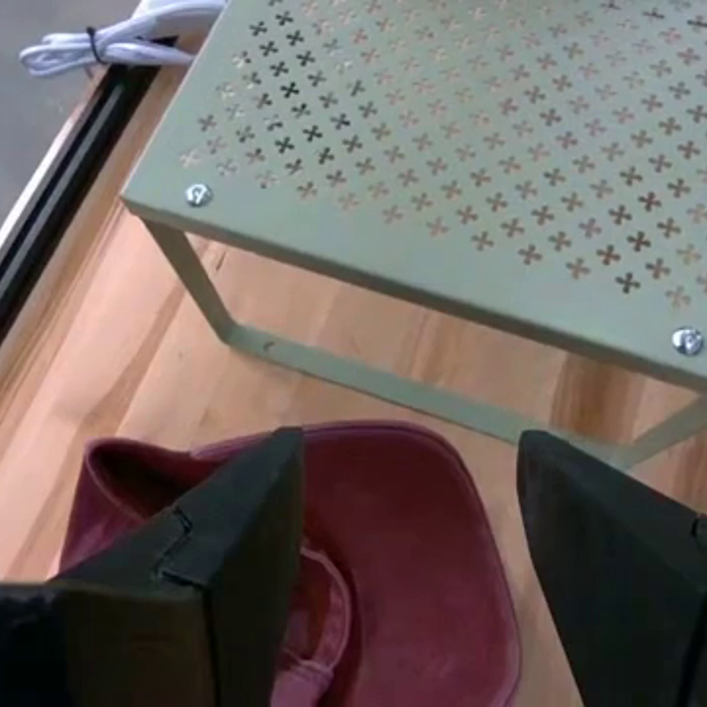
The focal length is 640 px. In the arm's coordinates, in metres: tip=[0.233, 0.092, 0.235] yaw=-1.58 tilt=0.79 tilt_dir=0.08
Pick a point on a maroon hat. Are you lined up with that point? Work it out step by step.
Maroon hat: at (399, 639)
Spot straight below the gripper: (418, 591)
Error right in the image ≈ -0.009 m
Error up in the image ≈ -0.021 m
Image right, in the arm's axes = (cos(yaw), sin(yaw)) = (cos(-1.58), sin(-1.58)) = (-0.009, -1.000)
Image up, in the arm's axes = (-sin(yaw), cos(yaw)) = (1.000, -0.009)
Move = error right × image right + error up × image up = -0.009 × (-0.009, -1.000) + (-0.021) × (1.000, -0.009) = (-0.021, 0.009) m
New position = tip + move = (0.233, 0.092) + (-0.021, 0.009) = (0.212, 0.101) m
Length of the move = √((-0.021)² + 0.009²) = 0.023 m
Lined up (within 0.02 m)? 0.023 ≥ 0.02, so no
